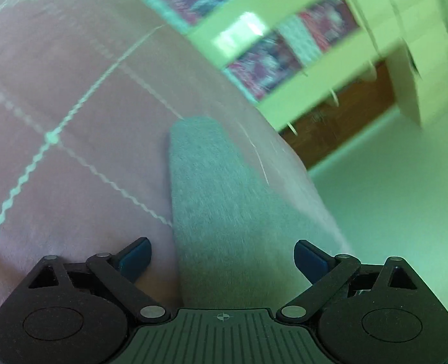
Compute the depth of pixel (127, 143) in camera coordinates. In inches, please. Just the number.
=> 6.3
Work out how far the pink bed at (62, 91) is from the camera's viewpoint. In inches, please. Just the number.
=> 5.0
Measure how much further back pixel (411, 201) is relative to pixel (50, 338). In inches, please. Just the number.
=> 78.8
Give me the depth of pixel (126, 44). In inches, please. Just the number.
=> 10.3
distance camera pixel (392, 125)
In inches, please. Just the number.
=> 99.0
Does pixel (105, 164) lie farther from the camera than pixel (33, 249)? (Y/N)
=> Y.
